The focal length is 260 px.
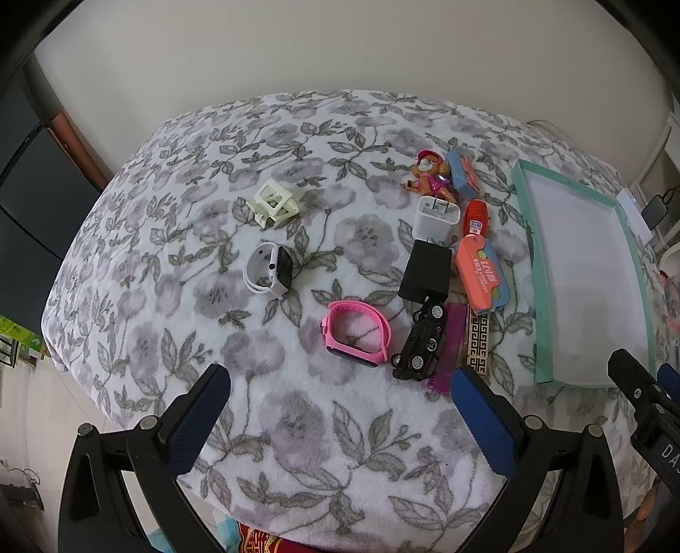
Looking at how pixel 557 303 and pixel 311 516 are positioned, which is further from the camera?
pixel 557 303

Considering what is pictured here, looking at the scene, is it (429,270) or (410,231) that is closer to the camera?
(429,270)

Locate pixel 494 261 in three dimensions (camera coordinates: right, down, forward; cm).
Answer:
(14.1, -2.7, 20.4)

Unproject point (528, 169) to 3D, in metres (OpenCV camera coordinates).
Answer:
(0.271, -0.176, 0.269)

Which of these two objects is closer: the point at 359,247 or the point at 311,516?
the point at 311,516

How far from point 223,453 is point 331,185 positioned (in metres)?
0.322

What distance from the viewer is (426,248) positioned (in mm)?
228

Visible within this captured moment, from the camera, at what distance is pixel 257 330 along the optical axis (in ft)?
0.788

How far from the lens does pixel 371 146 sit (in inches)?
13.14

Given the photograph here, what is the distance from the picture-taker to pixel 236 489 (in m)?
0.177

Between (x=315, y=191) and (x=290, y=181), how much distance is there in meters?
0.044

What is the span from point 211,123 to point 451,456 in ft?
2.314

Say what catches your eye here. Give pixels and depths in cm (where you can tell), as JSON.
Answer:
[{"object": "pink plastic watch band", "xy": [356, 332]}, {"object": "black toy car", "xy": [420, 343], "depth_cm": 19.3}, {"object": "orange-and-blue case", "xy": [480, 271], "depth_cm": 20.0}, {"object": "white plug charger", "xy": [437, 217], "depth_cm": 22.4}, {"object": "black rectangular adapter", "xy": [426, 269], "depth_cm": 21.7}, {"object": "grey-and-white floral fleece blanket", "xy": [323, 446], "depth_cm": 19.1}]

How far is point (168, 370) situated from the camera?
0.232 metres

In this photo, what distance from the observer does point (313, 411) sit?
0.205 m

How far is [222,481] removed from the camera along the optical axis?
18.0 centimetres

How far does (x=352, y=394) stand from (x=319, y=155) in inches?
12.24

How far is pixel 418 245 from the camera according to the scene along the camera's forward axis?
0.230m
